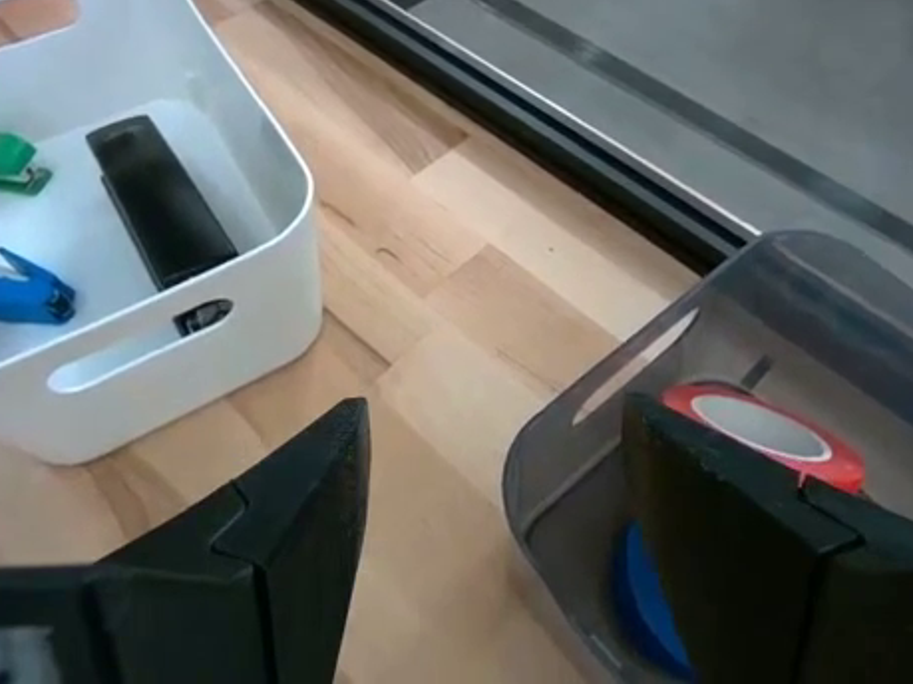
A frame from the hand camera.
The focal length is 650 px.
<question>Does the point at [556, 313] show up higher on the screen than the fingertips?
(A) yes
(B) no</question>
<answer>(A)</answer>
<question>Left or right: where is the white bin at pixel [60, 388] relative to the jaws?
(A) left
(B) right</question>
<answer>(A)</answer>
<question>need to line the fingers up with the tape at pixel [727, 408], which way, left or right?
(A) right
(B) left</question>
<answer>(A)</answer>
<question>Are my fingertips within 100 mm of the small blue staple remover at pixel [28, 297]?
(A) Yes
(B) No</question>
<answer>(B)</answer>
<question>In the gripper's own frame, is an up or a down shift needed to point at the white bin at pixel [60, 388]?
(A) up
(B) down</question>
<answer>(B)</answer>
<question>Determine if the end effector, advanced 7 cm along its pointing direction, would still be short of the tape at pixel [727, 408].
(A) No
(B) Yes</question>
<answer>(B)</answer>
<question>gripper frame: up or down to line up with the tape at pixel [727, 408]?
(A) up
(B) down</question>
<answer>(B)</answer>
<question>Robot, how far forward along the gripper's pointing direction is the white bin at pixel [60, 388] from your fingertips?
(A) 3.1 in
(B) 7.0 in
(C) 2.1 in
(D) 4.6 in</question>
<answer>(A)</answer>
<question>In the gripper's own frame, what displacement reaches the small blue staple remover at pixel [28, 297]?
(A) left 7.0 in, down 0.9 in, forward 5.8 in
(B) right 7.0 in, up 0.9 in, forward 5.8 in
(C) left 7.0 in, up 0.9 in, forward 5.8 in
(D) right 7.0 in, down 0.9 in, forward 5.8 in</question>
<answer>(A)</answer>
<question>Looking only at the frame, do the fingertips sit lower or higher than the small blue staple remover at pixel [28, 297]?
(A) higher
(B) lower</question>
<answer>(B)</answer>
